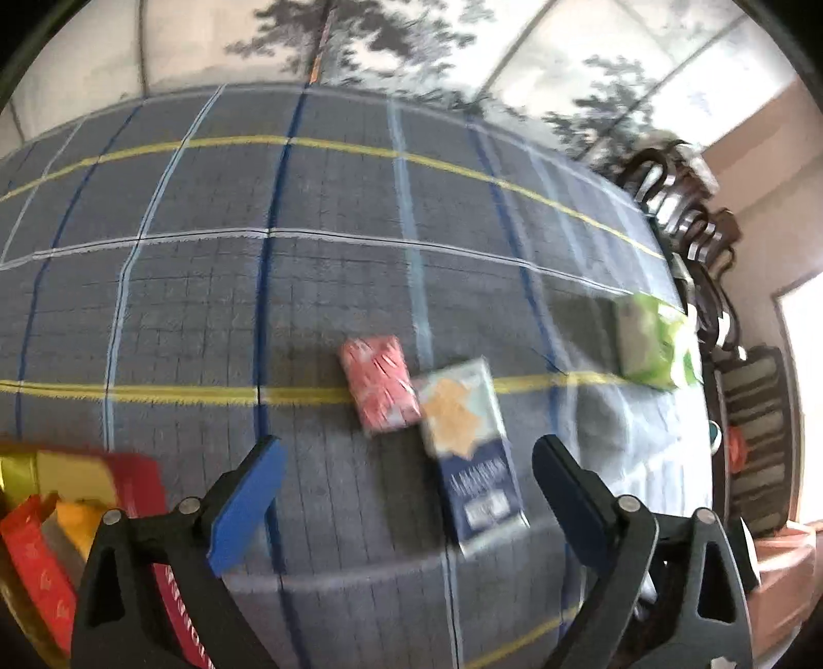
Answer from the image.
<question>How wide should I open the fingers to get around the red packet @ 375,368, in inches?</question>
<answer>~1.3 inches</answer>
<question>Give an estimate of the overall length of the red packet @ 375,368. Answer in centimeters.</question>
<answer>~5.1 centimeters</answer>
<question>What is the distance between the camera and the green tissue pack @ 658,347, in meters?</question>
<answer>~0.245 meters</answer>
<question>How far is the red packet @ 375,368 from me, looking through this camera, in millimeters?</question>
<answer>~164 millimeters</answer>
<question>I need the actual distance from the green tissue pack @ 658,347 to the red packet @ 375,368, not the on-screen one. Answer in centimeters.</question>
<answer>~27.8 centimeters</answer>
